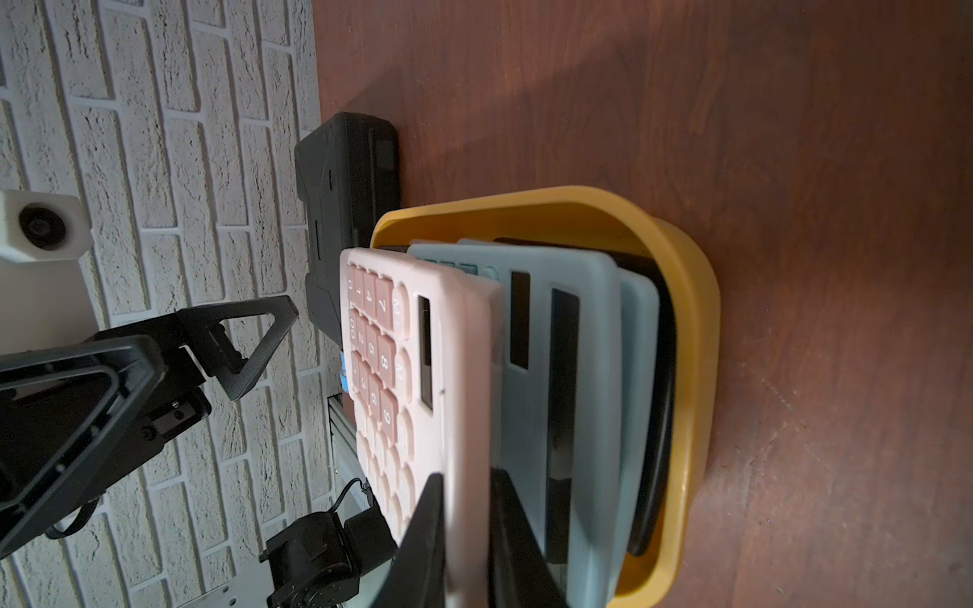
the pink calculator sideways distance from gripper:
Left 1.6 cm.
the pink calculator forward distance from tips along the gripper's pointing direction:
2.9 cm.
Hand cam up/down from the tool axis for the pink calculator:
Up.
